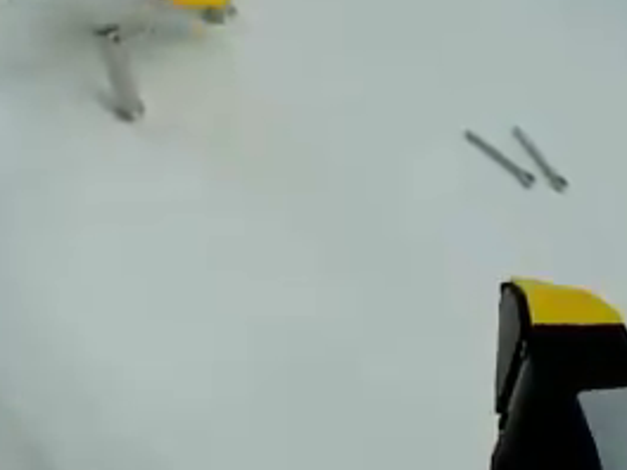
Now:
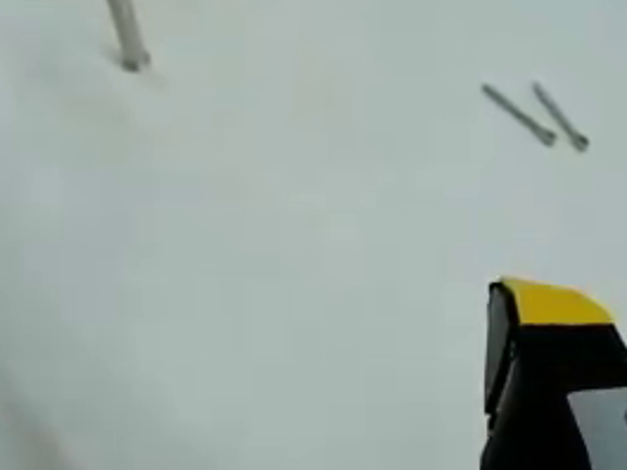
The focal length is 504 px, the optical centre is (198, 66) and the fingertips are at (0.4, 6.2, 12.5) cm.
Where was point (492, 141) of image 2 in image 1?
[474, 185]
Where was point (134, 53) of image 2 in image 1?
[128, 103]
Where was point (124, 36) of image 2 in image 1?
[118, 87]
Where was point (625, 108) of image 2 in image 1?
[606, 142]
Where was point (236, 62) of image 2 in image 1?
[228, 113]
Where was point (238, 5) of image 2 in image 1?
[230, 55]
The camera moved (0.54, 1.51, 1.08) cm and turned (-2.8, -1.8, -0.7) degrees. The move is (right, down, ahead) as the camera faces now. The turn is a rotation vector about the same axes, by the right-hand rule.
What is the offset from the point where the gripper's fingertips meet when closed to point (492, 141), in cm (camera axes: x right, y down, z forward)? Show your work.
In image 1: (474, 185)
Lens distortion: too large to triangulate
Depth by eye ≈ 21.3 cm
Right of the camera ≈ 14.2 cm
Down from the camera ≈ 3.6 cm
From the fingertips = (right, down, depth) − fingertips = (14.2, 3.6, 21.3) − (0.4, 6.2, 12.5) = (13.8, -2.6, 8.8) cm
Would the fingertips close on that exact spot? no
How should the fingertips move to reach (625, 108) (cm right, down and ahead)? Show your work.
In image 1: (606, 142)
Lens distortion: too large to triangulate
Depth by eye ≈ 20.5 cm
Right of the camera ≈ 23.7 cm
Down from the camera ≈ 2.3 cm
From the fingertips = (right, down, depth) − fingertips = (23.7, 2.3, 20.5) − (0.4, 6.2, 12.5) = (23.3, -3.9, 8.0) cm
Would the fingertips close on that exact spot? no
